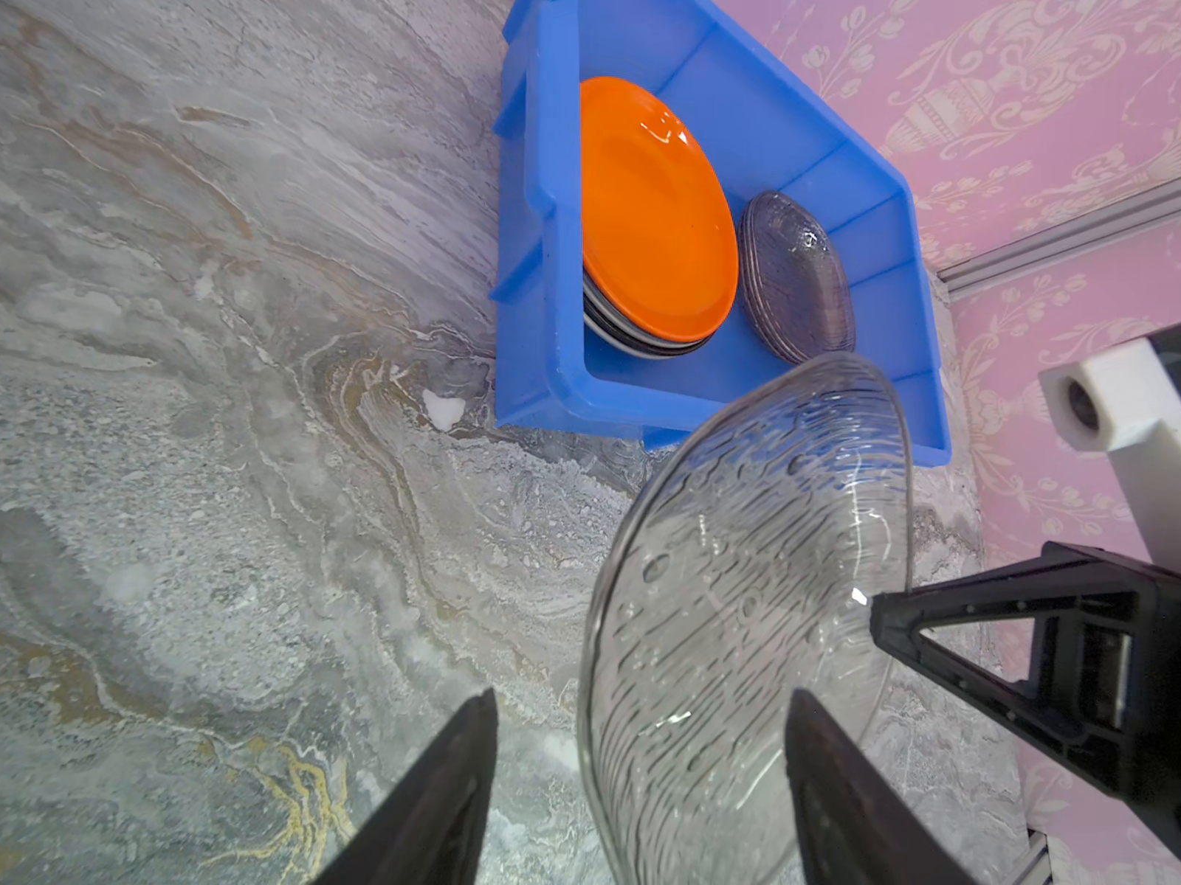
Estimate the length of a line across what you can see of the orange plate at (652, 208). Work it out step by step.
Physical size ≈ 15.0 cm
Edge pixels: (658, 99), (661, 338)
Size in the image = √((661 − 658)² + (338 − 99)²) = 239 px
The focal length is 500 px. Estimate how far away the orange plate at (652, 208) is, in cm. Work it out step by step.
Depth = focal length × physical size / size in the image = 500 × 15.0 / 239 = 31.4 cm
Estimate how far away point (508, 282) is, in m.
0.24
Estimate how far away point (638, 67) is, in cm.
30.7
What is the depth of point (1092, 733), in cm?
15.8
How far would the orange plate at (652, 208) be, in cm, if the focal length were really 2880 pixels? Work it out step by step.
Depth = focal length × physical size / size in the image = 2880 × 15.0 / 239 = 180.8 cm
